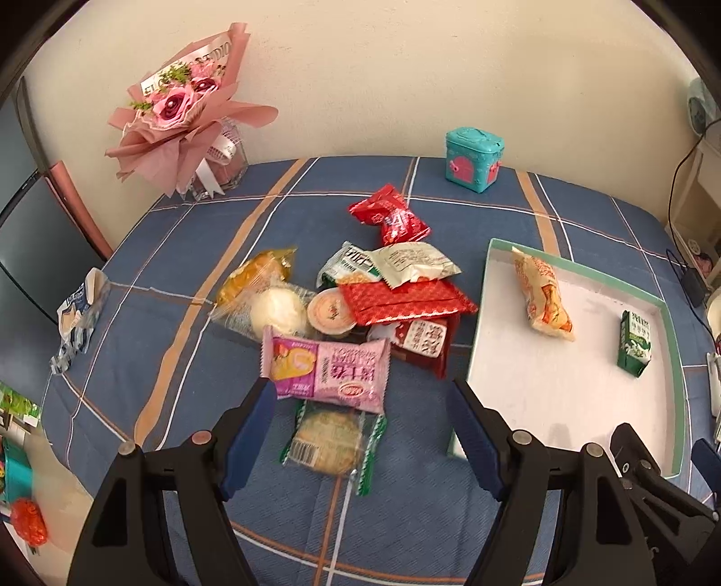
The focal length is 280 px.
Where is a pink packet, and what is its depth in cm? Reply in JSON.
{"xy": [332, 373], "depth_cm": 20.6}
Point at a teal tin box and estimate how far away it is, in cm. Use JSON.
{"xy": [472, 156], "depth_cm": 33.6}
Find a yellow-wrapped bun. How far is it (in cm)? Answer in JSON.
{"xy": [257, 272], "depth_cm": 26.4}
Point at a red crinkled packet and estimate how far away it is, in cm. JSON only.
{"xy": [388, 214], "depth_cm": 29.8}
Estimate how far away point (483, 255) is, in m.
0.302
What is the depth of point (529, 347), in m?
0.231
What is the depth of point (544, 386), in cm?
20.7
